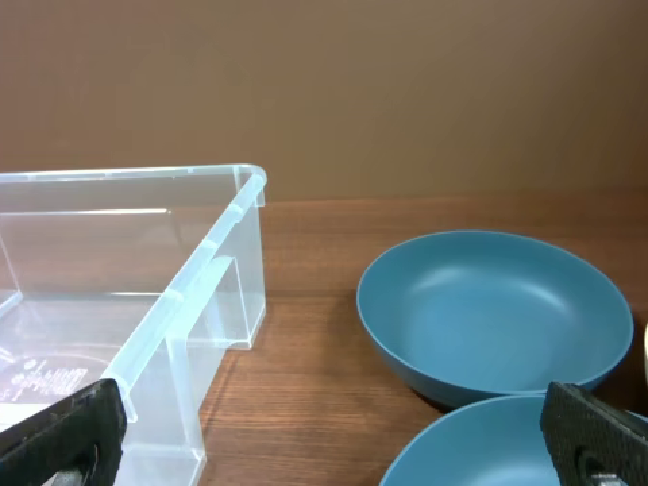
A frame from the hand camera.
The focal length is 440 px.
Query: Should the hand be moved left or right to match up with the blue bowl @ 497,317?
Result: right
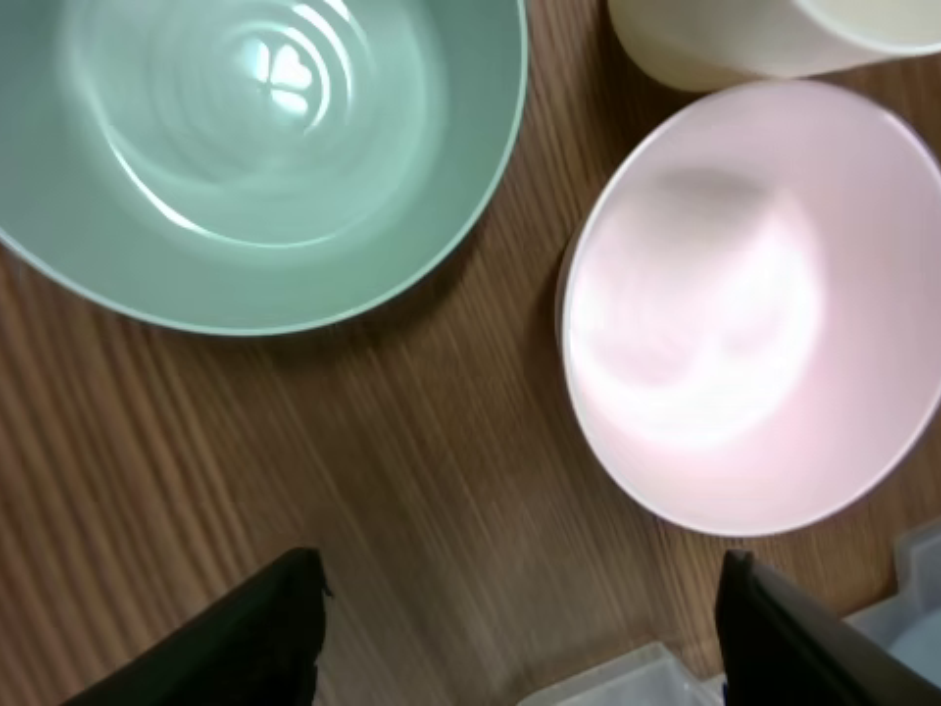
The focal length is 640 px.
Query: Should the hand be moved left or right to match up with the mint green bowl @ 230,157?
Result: left
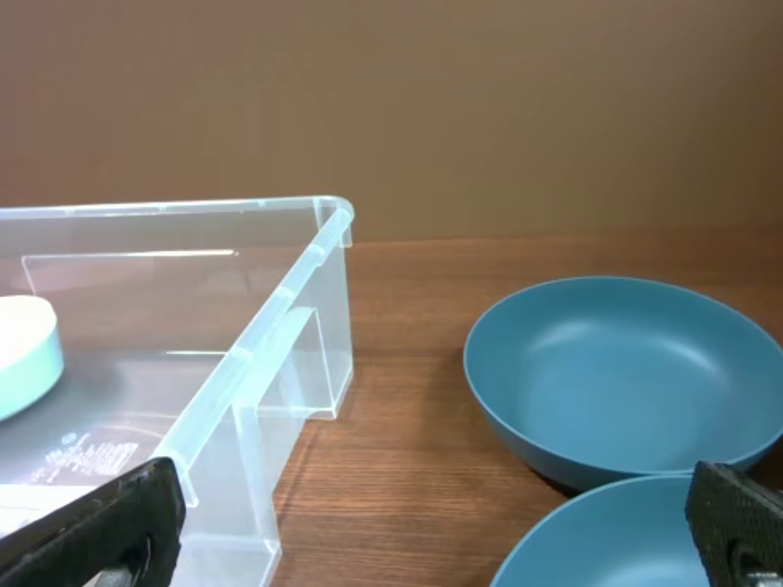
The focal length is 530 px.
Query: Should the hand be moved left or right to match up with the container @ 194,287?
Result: left
